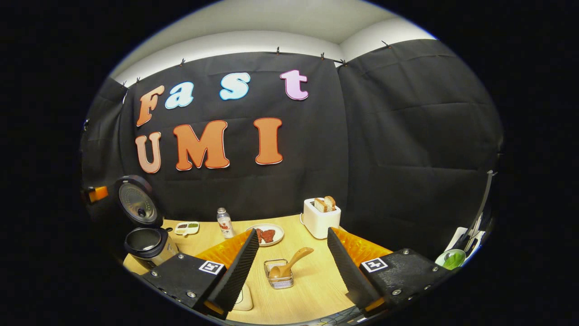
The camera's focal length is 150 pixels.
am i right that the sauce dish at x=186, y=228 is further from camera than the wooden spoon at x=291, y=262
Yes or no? yes
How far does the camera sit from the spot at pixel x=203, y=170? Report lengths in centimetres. About 74.8 cm.
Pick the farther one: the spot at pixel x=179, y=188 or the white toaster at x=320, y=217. I'd go with the spot at pixel x=179, y=188.
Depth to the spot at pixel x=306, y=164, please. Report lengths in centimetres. It's roughly 90.5 cm from the lens.
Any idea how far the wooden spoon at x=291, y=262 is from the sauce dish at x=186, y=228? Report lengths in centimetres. Around 68.0 cm.
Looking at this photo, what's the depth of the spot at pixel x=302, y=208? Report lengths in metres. It's roughly 0.938 m from the lens.
